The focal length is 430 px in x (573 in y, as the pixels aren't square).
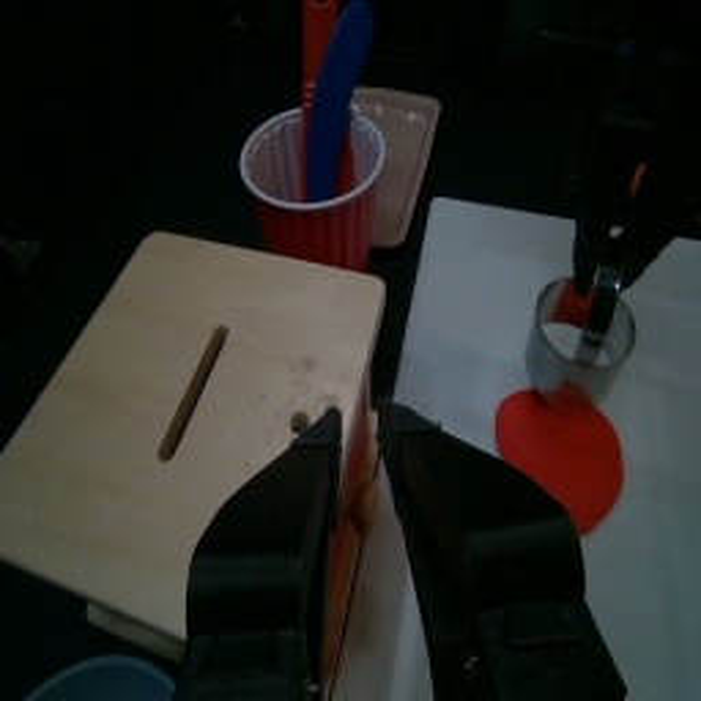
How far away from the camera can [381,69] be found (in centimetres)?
56.3

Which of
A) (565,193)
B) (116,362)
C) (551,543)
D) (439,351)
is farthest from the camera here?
(565,193)

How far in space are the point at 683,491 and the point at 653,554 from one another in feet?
0.138

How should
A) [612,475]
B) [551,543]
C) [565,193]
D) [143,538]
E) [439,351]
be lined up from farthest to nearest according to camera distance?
[565,193], [439,351], [612,475], [143,538], [551,543]

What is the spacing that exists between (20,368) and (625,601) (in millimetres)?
451

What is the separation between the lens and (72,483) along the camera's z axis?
17.7cm

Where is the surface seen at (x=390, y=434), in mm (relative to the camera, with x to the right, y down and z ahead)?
(11, 17, 129)

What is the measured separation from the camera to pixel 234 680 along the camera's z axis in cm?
6.5

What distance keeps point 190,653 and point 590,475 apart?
26.3 centimetres

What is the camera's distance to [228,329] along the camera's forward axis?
214mm

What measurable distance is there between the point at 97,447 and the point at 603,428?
293 millimetres

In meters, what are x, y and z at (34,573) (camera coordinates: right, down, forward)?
(-0.120, 0.061, 0.159)

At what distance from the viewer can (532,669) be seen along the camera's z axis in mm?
64

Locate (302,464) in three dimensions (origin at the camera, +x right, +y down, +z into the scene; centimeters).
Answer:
(-1.2, 1.9, 10.1)

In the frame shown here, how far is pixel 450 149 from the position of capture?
463 mm

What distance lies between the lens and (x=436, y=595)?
106 mm

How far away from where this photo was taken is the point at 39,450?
0.607ft

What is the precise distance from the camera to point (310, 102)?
0.308 meters

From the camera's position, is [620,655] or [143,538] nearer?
[143,538]

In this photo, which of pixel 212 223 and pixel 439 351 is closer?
pixel 439 351

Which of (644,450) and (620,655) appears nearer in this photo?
(620,655)

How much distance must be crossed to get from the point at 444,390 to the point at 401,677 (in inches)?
5.70

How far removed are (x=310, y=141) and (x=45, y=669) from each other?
0.962 feet
